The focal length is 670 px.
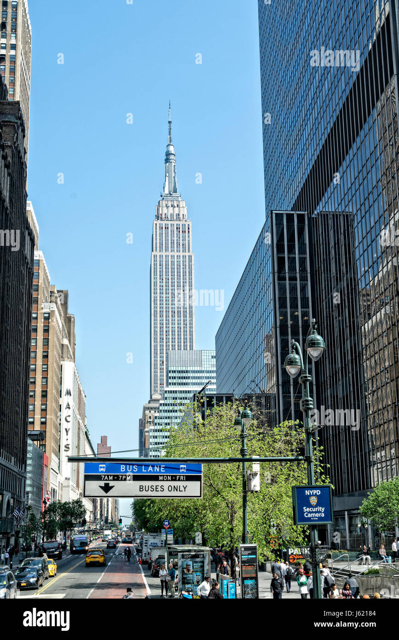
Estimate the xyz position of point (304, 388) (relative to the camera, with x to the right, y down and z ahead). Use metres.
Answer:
(3.11, 2.02, 19.84)

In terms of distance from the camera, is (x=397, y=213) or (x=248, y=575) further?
(x=397, y=213)

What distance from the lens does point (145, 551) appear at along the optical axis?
70.6 m

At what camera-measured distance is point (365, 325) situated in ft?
234

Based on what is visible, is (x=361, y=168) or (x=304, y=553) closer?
(x=304, y=553)

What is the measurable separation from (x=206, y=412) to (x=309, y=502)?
1137 inches

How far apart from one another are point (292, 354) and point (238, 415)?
26.7 m

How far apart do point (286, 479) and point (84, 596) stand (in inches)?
531

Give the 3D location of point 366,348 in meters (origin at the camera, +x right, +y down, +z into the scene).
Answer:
(17.58, 3.03, 70.69)

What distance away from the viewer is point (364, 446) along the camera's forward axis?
2756 inches

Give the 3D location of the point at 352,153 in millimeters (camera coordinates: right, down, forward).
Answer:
(17371, -18910, 76125)

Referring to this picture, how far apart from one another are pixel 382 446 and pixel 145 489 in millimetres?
51563

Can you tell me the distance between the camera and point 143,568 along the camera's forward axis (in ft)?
208

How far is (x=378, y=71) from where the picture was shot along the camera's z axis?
68.1 m

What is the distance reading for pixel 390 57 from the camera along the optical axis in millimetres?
65312

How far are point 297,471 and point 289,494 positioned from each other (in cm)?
231

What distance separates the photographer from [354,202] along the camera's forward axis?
75438 millimetres

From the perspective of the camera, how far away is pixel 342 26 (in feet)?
257

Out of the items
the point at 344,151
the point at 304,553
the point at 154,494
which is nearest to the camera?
the point at 154,494

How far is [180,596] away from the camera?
28.9 metres

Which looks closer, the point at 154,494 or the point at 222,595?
the point at 154,494

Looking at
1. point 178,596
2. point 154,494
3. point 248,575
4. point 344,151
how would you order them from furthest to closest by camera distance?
point 344,151, point 178,596, point 248,575, point 154,494

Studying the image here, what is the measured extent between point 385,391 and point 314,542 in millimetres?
49334
